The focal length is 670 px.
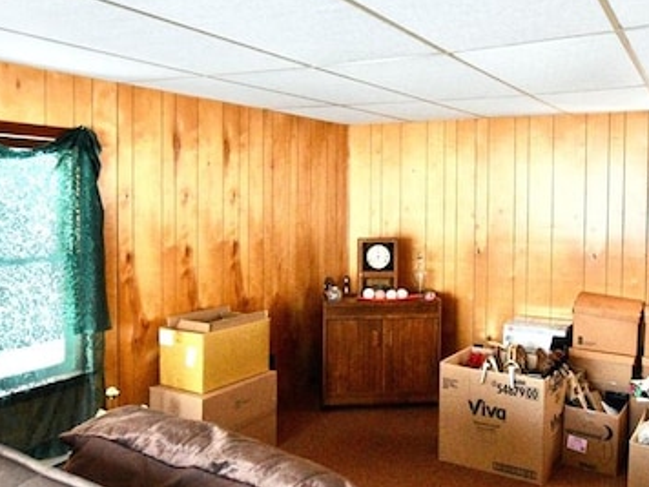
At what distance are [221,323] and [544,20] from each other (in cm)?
229

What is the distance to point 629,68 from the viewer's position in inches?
113

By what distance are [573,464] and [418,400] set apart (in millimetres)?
1267

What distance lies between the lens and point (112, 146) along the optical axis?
11.4 ft

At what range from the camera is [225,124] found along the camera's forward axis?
4.15 metres

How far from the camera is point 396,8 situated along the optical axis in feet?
6.79

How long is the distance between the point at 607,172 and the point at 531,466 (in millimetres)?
2006

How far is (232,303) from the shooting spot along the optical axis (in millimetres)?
4214

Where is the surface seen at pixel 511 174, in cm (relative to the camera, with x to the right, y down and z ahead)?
(130, -48, 463)

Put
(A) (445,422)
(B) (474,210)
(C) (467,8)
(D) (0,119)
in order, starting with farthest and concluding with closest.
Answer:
(B) (474,210)
(A) (445,422)
(D) (0,119)
(C) (467,8)

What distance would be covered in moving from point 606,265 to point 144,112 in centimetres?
297

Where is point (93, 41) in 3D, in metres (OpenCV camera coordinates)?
(-0.83, -0.73, 2.57)

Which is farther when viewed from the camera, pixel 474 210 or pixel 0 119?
pixel 474 210

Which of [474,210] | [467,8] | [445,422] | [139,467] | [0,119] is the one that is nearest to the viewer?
[139,467]

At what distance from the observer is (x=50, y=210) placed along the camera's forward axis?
3.15 m

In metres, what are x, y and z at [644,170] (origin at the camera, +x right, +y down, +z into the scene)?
(2.02, -0.46, 4.16)

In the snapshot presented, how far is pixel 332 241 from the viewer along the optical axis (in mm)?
5181

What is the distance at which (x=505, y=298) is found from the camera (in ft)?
15.3

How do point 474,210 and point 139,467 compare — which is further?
point 474,210

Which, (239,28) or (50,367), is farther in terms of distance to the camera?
(50,367)

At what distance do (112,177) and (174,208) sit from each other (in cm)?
42

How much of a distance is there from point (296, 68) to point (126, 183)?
1.12m

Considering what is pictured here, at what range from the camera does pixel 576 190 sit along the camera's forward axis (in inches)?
173
